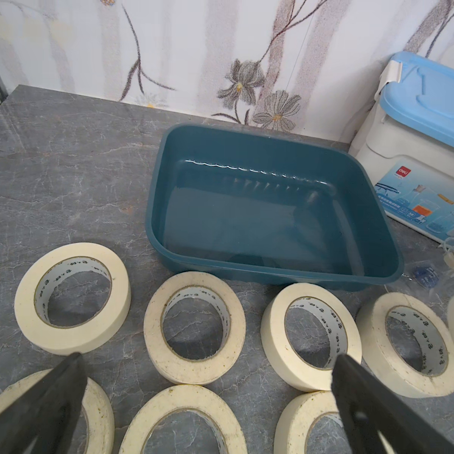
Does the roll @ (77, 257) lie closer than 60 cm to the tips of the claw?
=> yes
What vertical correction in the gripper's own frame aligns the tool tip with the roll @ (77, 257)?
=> down: 8.5 cm
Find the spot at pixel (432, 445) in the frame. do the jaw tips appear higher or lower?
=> higher
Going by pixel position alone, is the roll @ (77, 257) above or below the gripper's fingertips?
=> above
